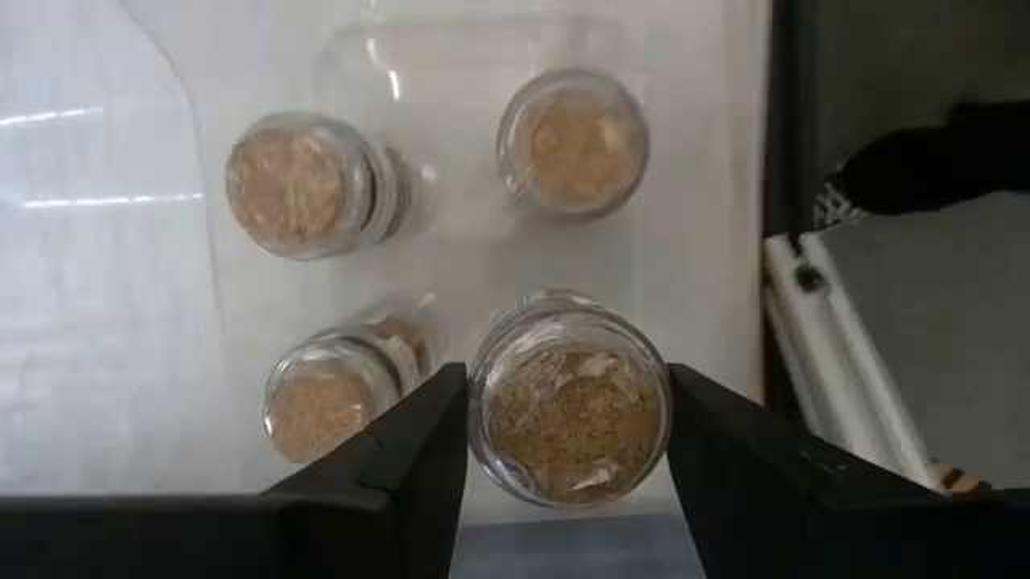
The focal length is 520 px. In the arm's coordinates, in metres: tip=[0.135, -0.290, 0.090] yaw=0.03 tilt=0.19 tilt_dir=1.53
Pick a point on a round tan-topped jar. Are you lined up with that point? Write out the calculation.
Round tan-topped jar: pixel (567, 414)
Going straight down, the gripper lands at: (567, 386)
Gap right in the picture: about -0.001 m
Gap up in the picture: about 0.002 m
Picture right, in the arm's axes = (cos(yaw), sin(yaw)) = (cos(0.03), sin(0.03)) = (1.000, 0.030)
Picture up, in the arm's axes = (-sin(yaw), cos(yaw)) = (-0.030, 1.000)
Move = gap right * picture right + gap up * picture up = -0.001 * (1.000, 0.030) + 0.002 * (-0.030, 1.000) = (-0.001, 0.002) m
New position = tip + move = (0.135, -0.290) + (-0.001, 0.002) = (0.134, -0.288) m
Length of the move = sqrt((-0.001)^2 + 0.002^2) = 0.002 m
Lined up (within 0.02 m)? 0.002 < 0.02, so yes
